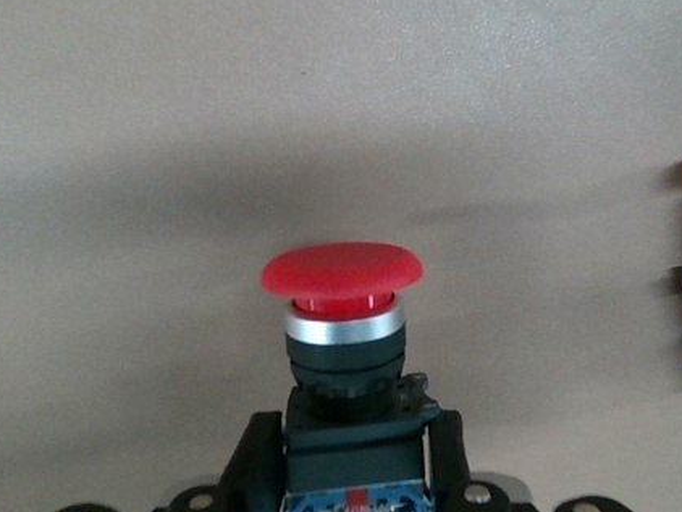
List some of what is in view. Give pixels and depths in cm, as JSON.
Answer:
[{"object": "button", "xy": [343, 377], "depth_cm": 14.7}]

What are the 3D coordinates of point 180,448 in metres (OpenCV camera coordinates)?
(-0.054, 0.065, 0.223)

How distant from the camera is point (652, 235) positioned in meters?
0.196

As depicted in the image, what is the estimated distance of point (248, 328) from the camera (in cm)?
21.2

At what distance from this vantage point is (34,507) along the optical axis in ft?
0.758

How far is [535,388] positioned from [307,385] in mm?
97

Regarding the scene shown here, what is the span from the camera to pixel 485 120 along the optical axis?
7.52 inches

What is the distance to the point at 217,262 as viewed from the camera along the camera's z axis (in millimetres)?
207

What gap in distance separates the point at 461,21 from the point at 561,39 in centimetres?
3.2

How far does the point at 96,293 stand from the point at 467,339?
12.3 centimetres

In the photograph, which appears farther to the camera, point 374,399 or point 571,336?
point 571,336

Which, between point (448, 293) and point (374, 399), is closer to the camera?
point (374, 399)

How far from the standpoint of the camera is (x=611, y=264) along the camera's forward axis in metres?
0.199

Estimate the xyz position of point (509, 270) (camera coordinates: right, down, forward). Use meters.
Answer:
(0.055, 0.005, 0.202)

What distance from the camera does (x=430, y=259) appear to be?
202 mm

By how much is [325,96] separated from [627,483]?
0.558 ft

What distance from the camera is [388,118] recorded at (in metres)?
0.193

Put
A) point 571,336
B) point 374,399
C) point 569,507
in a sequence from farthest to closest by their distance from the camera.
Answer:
point 571,336 → point 374,399 → point 569,507
